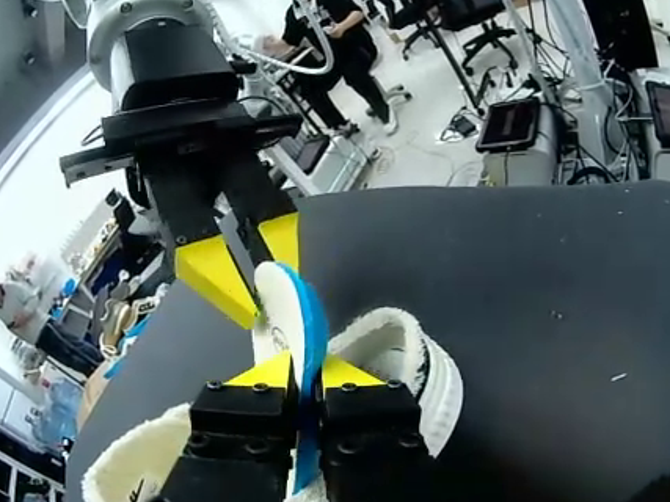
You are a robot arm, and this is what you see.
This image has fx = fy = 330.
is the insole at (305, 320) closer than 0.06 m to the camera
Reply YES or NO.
NO.
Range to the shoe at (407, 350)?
0.15 m.
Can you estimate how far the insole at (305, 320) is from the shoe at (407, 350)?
0.07 m.
